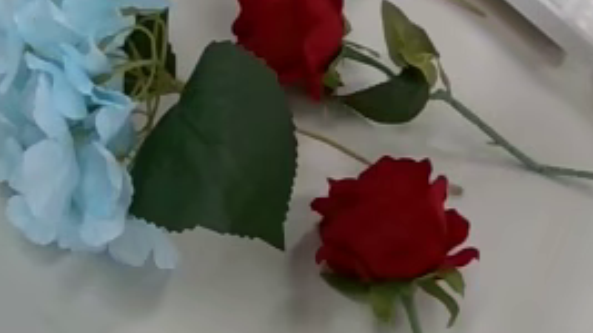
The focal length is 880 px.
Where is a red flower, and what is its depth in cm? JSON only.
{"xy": [289, 21], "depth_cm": 50.1}
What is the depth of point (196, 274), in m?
0.428
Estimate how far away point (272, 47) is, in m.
0.504
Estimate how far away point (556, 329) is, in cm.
53.2
